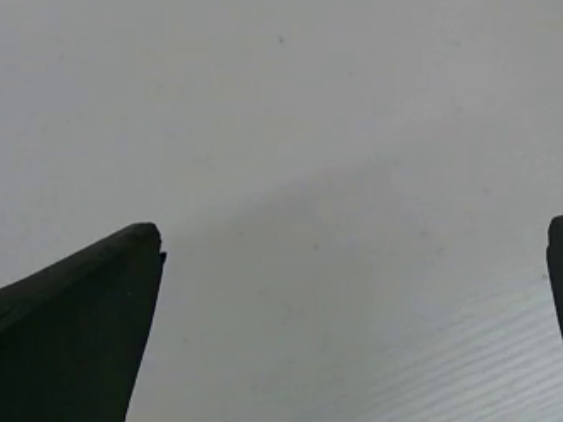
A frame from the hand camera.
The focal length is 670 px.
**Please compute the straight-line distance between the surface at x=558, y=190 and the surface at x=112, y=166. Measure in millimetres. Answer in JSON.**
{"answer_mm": 269}

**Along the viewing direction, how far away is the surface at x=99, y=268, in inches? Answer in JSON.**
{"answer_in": 4.9}

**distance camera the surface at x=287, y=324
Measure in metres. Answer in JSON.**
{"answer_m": 0.356}

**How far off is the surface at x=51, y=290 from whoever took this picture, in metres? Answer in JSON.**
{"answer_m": 0.109}

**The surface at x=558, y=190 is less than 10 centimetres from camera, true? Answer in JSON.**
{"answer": false}

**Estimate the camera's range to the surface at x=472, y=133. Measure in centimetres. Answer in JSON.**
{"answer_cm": 36.7}

